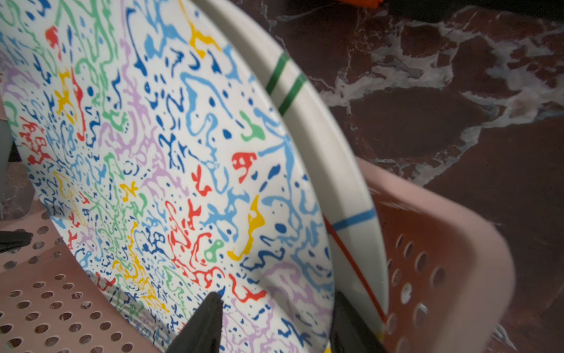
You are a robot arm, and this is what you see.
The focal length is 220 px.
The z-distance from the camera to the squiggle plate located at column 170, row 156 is 10 cm.
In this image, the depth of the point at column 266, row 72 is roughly 7 cm.
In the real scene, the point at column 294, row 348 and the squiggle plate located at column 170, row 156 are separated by 10 cm, point to point.
